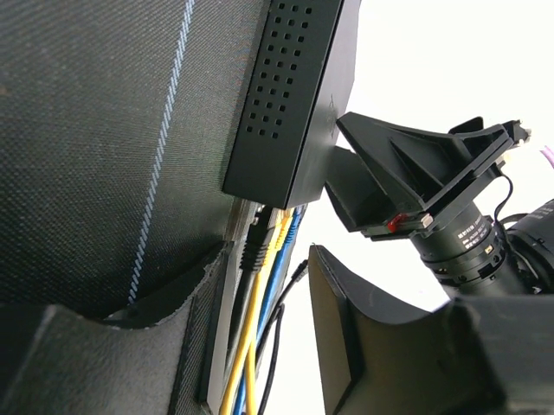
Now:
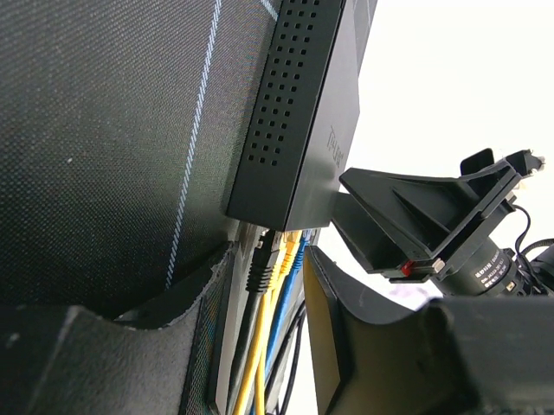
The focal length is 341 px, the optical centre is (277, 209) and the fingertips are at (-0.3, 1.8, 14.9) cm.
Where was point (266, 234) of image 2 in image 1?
[262, 210]
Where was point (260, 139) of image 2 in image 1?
[260, 109]
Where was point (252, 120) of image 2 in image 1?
[250, 87]
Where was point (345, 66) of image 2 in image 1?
[347, 29]
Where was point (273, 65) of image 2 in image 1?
[274, 25]
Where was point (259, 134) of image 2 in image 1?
[258, 103]
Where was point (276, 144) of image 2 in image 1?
[277, 115]
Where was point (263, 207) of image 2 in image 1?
[263, 182]
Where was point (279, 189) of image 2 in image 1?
[280, 164]
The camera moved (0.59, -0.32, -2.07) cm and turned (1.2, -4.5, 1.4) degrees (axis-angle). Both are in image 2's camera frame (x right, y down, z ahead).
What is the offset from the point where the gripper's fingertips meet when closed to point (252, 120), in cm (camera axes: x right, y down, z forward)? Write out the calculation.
Same point in image 1: (250, 87)
Lens distortion: small
Corrected for the turn = (250, 87) rotated by (-1.2, 4.5, -1.4) degrees = (274, 96)
Parallax in y = 96 − 120 = -24 px
Pixels from centre = 96 − 209 = -113 px
Depth = (focal length × move down − pixels from centre × move ahead) ÷ parallax = (341 × (-0.32) − (-113) × (-2.07)) ÷ (-24) = (-109.12 − 233.91) ÷ (-24) = -343.03 ÷ (-24) = 14.3 cm
Right of the camera = (x − centre x) × depth ÷ focal length = (252 − 277) × 14.3 ÷ 341 = -1.0 cm
Down from the camera = (y − centre y) × depth ÷ focal length = (120 − 209) × 14.3 ÷ 341 = -3.7 cm
From the fingertips = (right, down, depth) − fingertips = (-1.0, -3.7, 14.3) − (-0.3, 1.8, 14.9) = (-0.7, -5.5, -0.6) cm
Would closing now pinch that exact spot? no
